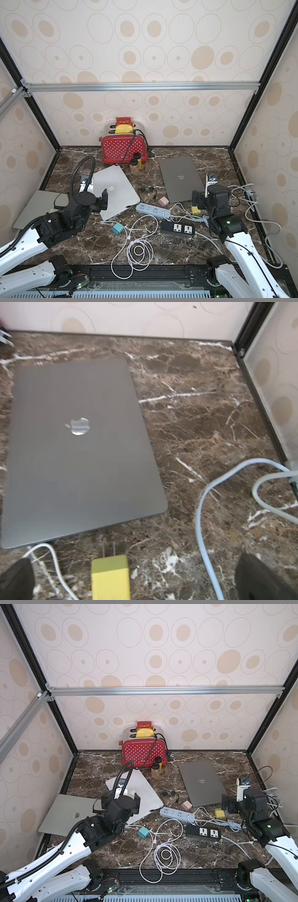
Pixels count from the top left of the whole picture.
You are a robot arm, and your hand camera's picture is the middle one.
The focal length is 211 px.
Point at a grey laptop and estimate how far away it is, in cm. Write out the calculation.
Pixel: (78, 455)
Opposite edges: (6, 461), (145, 427)
Size in the image = sqrt((145 - 6)**2 + (461 - 427)**2) = 143 px
Real size ~ 21.2 cm
Distance from the camera = focal length * real size / size in the image = 211 * 21.2 / 143 = 31.3 cm
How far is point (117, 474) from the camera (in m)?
0.306
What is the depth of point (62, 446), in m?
0.321
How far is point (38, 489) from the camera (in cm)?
28.5
